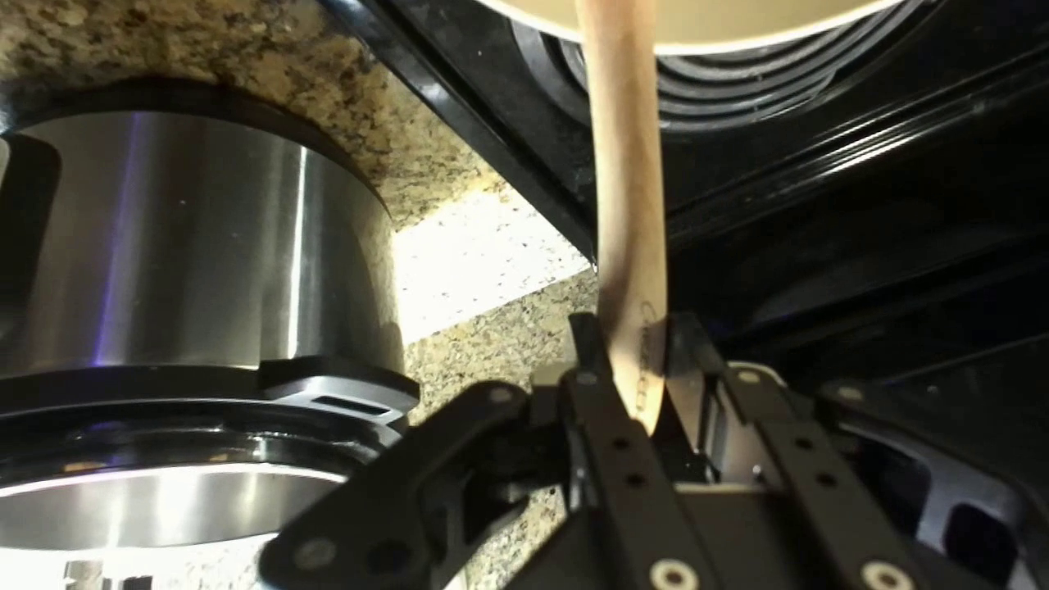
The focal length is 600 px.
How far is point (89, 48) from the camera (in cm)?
30.3
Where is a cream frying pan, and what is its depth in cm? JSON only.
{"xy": [701, 25], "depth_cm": 21.5}
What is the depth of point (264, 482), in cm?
39.9
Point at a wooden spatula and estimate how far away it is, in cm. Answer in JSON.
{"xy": [639, 300], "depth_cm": 16.0}
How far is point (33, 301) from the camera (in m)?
0.24
